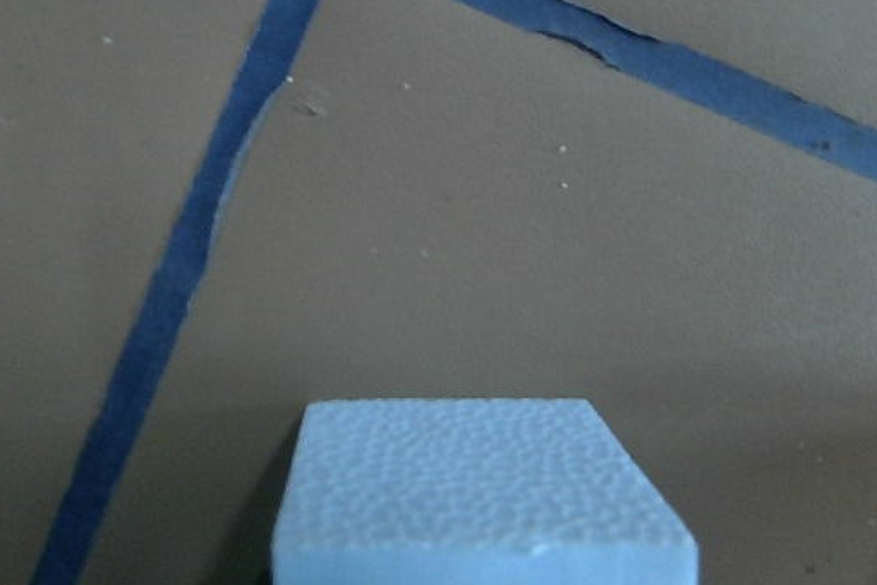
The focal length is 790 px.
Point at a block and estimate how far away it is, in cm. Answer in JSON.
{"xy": [412, 494], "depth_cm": 12.4}
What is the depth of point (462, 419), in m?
0.16
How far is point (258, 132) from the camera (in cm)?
16.5
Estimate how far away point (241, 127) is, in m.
0.17
